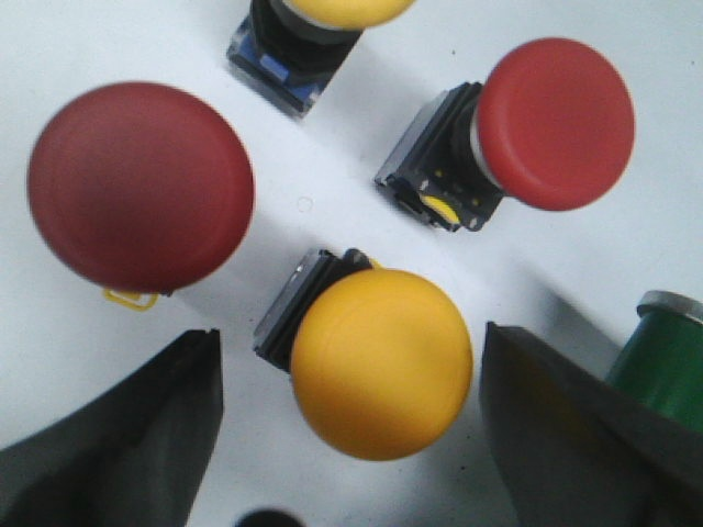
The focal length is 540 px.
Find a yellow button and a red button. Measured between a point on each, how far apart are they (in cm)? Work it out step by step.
Yellow button: at (381, 365), depth ≈ 10.7 cm
Red button: at (140, 187), depth ≈ 9.5 cm
Gap in the image plane ≈ 5.5 cm
Depth gap = 10.7 - 9.5 = 1.2 cm
Straight-line distance = √(gap in the image plane² + depth gap²) = √(5.5² + 1.2²) = 5.6 cm
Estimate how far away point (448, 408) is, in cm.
11.0
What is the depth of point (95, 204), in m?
0.09
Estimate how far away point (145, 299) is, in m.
0.16
